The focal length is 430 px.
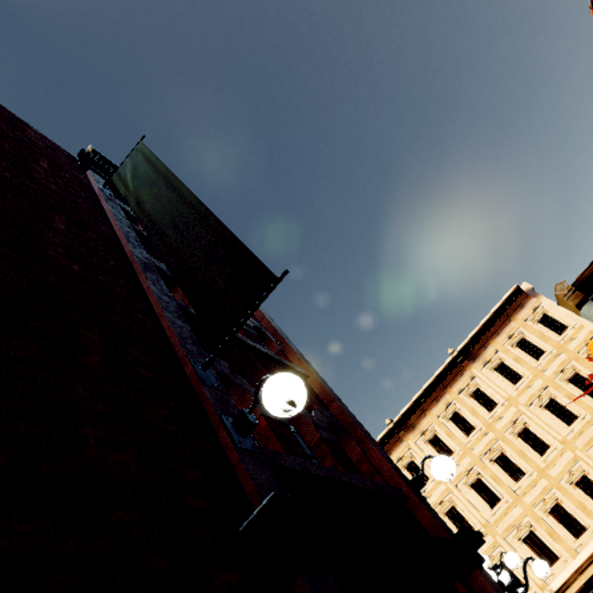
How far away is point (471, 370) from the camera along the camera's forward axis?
20821mm

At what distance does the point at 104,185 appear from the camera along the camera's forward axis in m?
7.47

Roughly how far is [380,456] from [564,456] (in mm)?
15929

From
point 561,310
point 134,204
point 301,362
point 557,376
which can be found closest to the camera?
point 134,204

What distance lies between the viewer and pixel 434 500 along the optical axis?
18923 millimetres

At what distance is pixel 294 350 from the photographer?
23.7 feet

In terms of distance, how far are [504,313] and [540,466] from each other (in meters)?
7.74

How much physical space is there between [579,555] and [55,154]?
2028 centimetres

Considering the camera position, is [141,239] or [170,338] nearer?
[170,338]

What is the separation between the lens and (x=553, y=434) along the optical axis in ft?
55.8

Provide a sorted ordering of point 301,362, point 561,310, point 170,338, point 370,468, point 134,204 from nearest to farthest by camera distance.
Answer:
point 170,338 < point 370,468 < point 134,204 < point 301,362 < point 561,310

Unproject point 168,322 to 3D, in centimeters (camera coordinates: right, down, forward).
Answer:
(-115, 26, 407)

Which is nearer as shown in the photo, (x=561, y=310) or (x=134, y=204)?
(x=134, y=204)

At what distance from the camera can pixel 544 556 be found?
50.1ft

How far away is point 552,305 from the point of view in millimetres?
19949

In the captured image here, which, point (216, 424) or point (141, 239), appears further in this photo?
point (141, 239)

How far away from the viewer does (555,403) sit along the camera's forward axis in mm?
17734

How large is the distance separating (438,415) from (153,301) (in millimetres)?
19537

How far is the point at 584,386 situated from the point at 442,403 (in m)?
6.62

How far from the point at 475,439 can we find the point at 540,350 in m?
5.39

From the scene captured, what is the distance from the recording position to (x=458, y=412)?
2037cm

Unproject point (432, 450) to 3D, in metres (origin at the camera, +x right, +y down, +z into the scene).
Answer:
(6.91, 7.79, 20.23)

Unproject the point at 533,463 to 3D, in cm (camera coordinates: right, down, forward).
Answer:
(1042, 732, 1696)
